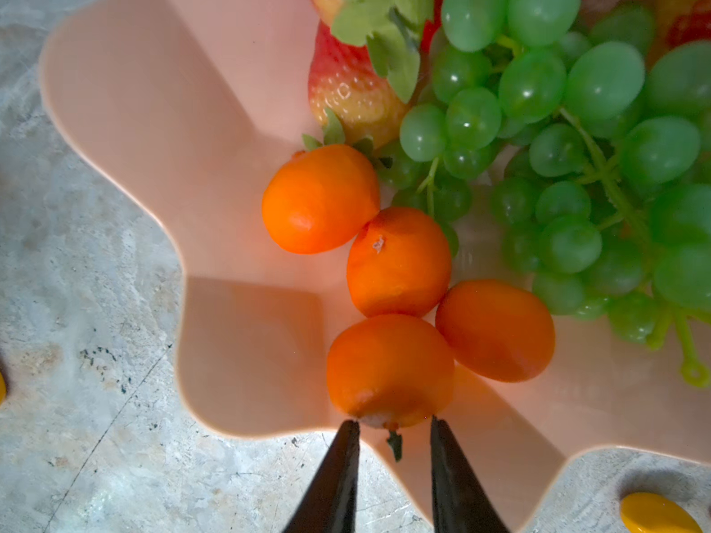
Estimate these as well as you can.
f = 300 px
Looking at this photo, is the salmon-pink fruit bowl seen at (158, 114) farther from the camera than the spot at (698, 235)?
Yes

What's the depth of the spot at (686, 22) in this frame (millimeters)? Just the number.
76

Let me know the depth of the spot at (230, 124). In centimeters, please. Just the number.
12.0

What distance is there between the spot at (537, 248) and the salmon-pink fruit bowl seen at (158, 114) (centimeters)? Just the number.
13.4

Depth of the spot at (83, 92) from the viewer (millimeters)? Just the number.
95

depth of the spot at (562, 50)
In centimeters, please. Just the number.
8.1

